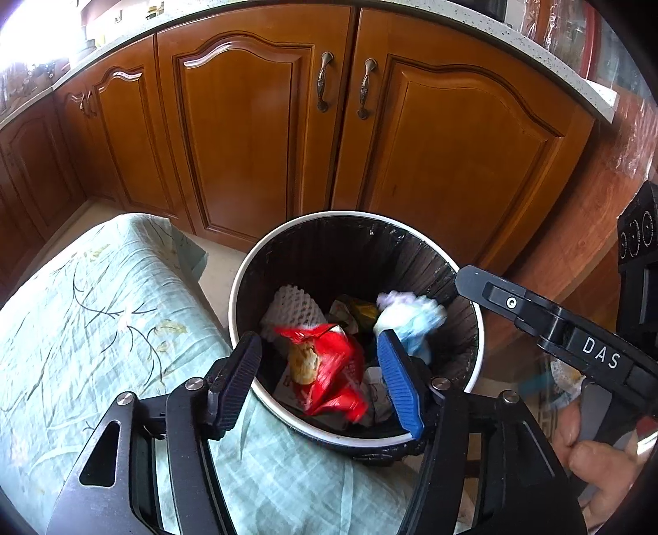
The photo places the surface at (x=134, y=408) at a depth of 6 cm.
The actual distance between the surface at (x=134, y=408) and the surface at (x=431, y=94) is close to 47 cm.
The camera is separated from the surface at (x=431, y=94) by 30 cm.
